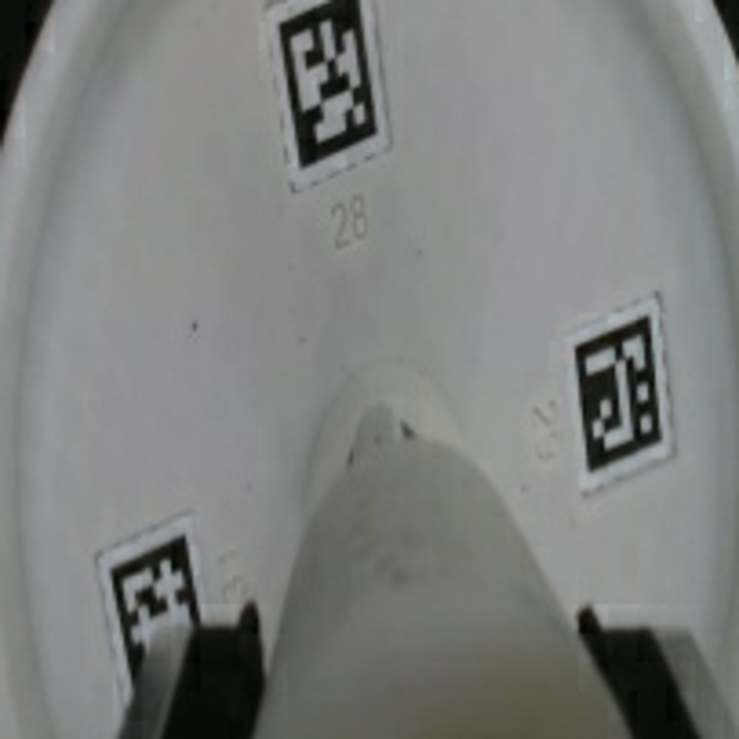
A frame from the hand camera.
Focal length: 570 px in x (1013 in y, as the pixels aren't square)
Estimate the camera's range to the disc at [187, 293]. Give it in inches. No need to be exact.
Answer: 6in.
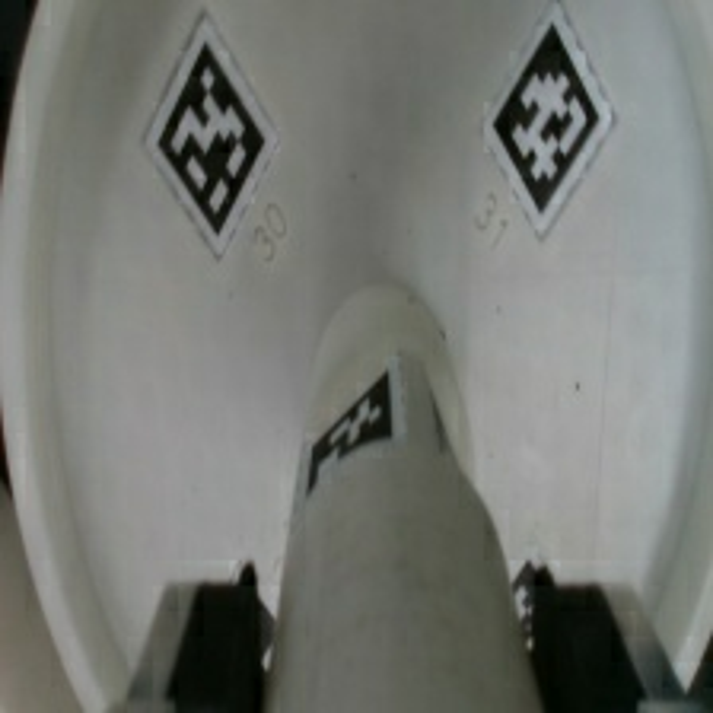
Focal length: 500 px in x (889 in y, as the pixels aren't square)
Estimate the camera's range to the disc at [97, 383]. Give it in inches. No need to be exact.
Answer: 6in.
